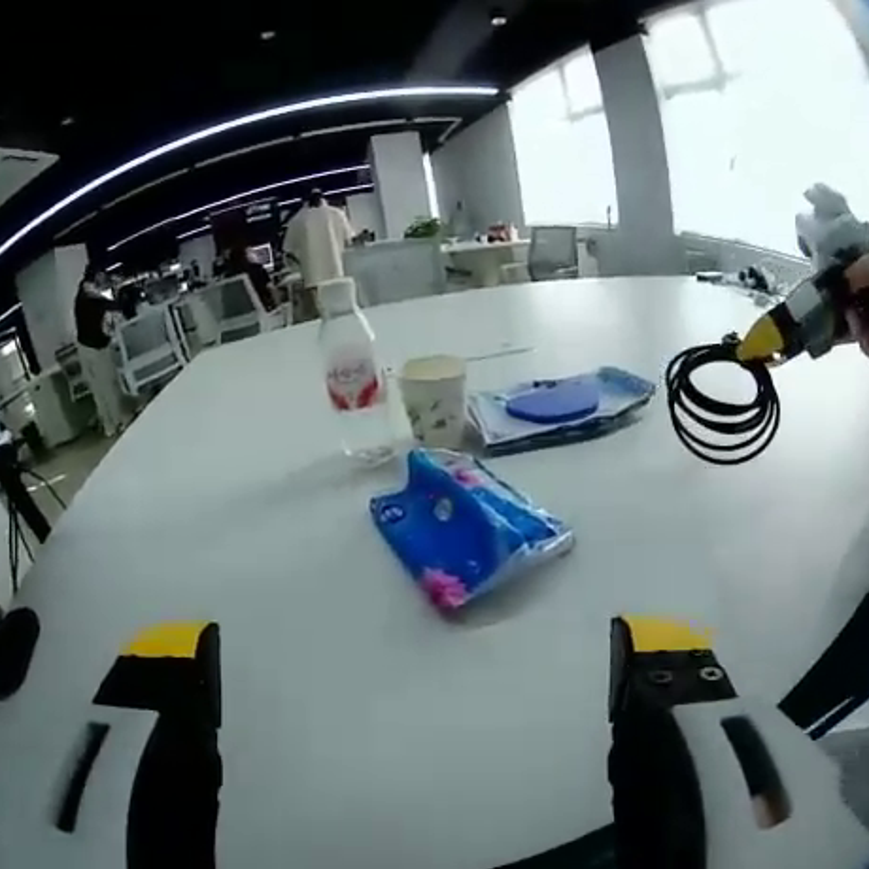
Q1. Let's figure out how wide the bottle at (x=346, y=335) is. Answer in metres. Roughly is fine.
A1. 0.05 metres.

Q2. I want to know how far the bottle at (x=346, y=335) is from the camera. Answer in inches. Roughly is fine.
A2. 13 inches.

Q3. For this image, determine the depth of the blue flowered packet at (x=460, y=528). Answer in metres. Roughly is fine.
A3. 0.28 metres.

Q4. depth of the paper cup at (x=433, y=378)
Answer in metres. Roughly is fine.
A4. 0.38 metres.

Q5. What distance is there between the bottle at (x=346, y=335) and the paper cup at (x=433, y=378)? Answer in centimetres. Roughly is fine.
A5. 10 centimetres.

